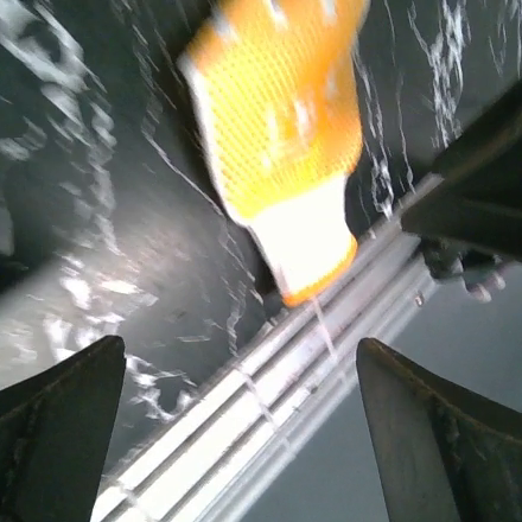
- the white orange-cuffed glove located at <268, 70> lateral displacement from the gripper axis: 1.2 cm right
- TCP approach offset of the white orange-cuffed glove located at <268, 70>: 13.3 cm
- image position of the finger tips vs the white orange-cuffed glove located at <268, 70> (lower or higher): lower
